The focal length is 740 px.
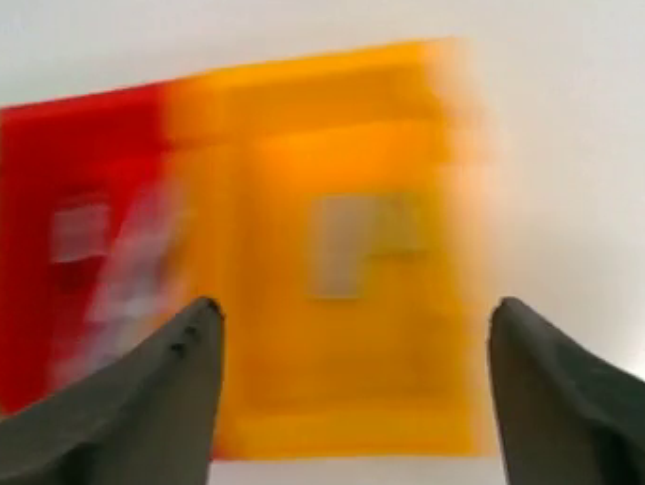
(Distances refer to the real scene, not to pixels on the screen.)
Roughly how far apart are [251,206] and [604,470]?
31.8cm

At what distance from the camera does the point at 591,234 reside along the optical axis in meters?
0.339

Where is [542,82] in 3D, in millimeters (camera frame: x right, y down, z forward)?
(108, -79, 354)

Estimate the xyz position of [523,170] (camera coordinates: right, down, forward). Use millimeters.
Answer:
(97, -35, 352)

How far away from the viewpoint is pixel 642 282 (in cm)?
32.9

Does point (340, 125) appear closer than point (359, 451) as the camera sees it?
No

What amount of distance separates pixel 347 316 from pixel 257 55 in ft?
0.490

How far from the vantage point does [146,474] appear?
0.097m

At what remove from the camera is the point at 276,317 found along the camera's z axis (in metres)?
0.379

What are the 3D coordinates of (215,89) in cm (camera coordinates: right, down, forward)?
(-4.7, -6.8, 32.8)

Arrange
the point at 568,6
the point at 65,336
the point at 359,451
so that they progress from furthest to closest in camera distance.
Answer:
the point at 65,336 > the point at 568,6 > the point at 359,451

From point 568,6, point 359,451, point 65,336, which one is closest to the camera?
point 359,451

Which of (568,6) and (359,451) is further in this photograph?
(568,6)

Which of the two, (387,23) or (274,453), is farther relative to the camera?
(387,23)

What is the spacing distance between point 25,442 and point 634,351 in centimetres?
30.1

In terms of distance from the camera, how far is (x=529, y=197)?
13.77 inches

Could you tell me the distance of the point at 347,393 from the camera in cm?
36.0

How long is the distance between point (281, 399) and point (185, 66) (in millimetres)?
188

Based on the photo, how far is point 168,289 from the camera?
0.384m

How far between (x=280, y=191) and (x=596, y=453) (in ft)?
1.032

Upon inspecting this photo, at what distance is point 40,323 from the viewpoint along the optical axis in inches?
16.09

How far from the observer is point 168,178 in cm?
39.8

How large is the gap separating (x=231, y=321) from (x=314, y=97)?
4.57 inches
